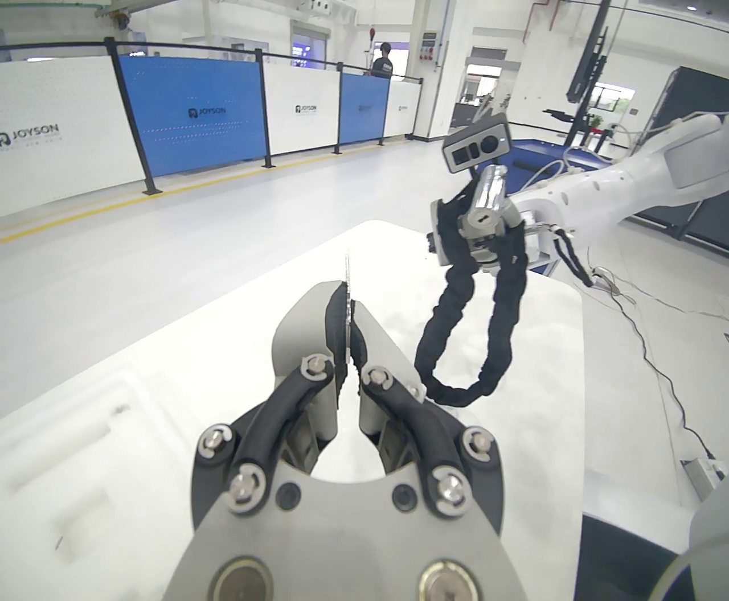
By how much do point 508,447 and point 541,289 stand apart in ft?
1.440

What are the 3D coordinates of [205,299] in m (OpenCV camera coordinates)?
(-0.765, -0.031, 1.444)

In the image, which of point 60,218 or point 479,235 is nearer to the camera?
point 479,235

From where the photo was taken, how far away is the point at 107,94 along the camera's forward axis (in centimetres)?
186.5

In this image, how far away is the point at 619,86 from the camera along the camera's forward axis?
12.249 feet

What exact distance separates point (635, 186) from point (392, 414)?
1.758 ft

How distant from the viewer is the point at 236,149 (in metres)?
2.987

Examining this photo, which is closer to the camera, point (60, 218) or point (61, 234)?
point (61, 234)

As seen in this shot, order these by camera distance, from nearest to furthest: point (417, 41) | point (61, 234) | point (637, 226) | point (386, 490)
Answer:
point (386, 490) → point (61, 234) → point (637, 226) → point (417, 41)

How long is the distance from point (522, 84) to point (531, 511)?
23.643 feet

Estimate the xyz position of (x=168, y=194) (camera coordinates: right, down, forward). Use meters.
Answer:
(-1.692, -1.041, 2.490)

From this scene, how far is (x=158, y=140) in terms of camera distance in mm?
2318

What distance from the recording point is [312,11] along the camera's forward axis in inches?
170.43

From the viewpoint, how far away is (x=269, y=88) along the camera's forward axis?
117.85 inches

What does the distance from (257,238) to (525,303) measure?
1.840 meters

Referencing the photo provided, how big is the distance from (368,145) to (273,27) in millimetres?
2368

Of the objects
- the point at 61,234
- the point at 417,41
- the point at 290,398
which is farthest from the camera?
the point at 417,41

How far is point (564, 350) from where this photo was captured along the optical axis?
0.472 m

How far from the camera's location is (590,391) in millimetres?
1167

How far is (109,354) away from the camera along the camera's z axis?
1115mm

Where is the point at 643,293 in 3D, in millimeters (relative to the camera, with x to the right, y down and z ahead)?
(2150, -80, 1838)

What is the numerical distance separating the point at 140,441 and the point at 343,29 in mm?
6989
